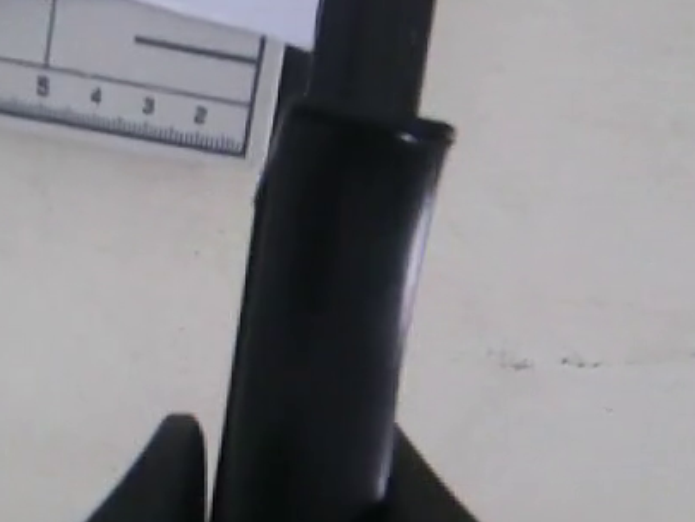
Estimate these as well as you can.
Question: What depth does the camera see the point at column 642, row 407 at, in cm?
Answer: approximately 22.1 centimeters

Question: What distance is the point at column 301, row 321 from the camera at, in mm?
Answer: approximately 81 millimeters

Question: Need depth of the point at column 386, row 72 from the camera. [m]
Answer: approximately 0.082 meters

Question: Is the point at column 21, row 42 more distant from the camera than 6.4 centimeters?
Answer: yes

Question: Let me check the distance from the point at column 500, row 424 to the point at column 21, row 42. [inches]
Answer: approximately 5.6 inches

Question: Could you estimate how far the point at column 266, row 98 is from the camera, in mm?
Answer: approximately 160 millimeters

